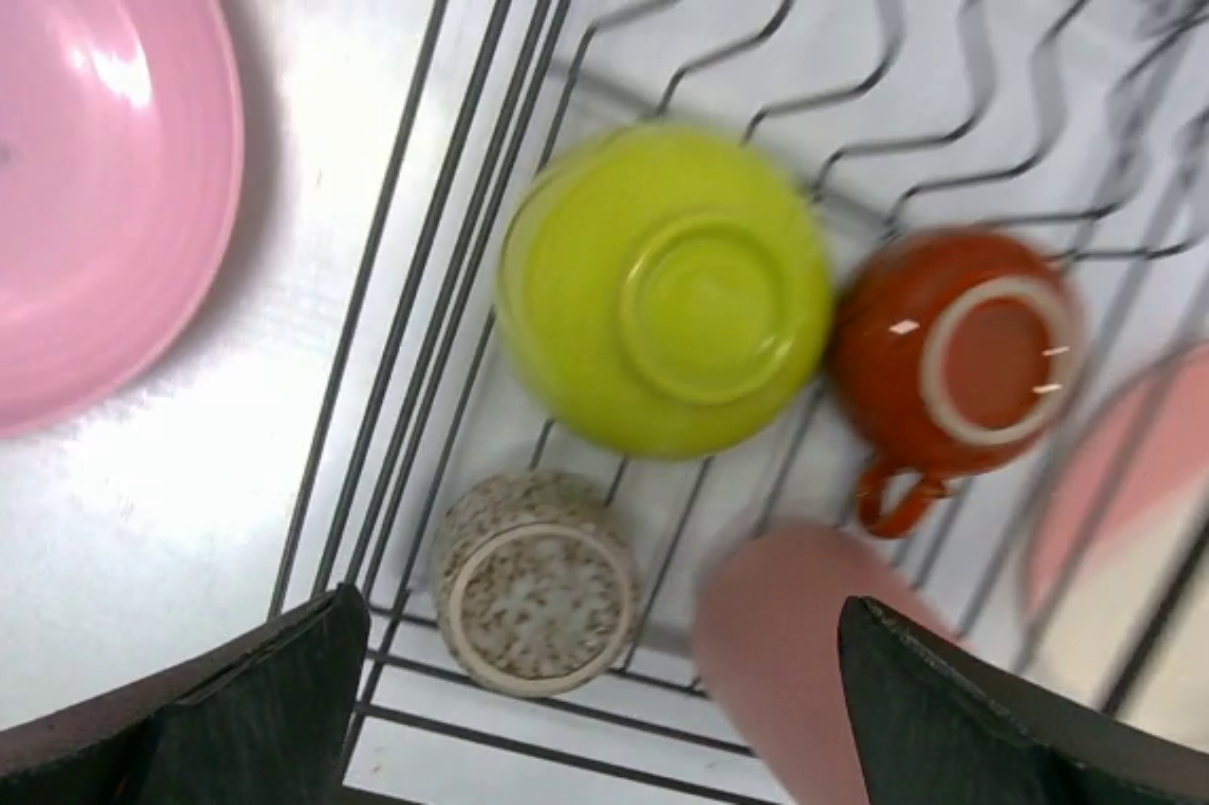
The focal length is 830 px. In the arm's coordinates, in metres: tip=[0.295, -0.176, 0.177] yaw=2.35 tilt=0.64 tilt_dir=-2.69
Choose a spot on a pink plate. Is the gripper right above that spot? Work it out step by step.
Pink plate: pixel (87, 191)
Where the gripper would land: (516, 438)
Offset right in the image ≈ -0.129 m
Offset up in the image ≈ 0.084 m
Image right, in the arm's axes = (cos(yaw), sin(yaw)) = (cos(2.35), sin(2.35)) = (-0.703, 0.711)
Image up, in the arm's axes = (-sin(yaw), cos(yaw)) = (-0.711, -0.703)
Move = offset right × image right + offset up × image up = -0.129 × (-0.703, 0.711) + 0.084 × (-0.711, -0.703) = (0.031, -0.151) m
Target = tip + move = (0.295, -0.176) + (0.031, -0.151) = (0.326, -0.327) m
Length of the move = √(0.031² + (-0.151)²) = 0.154 m
Lined up (within 0.02 m)? 0.154 ≥ 0.02, so no
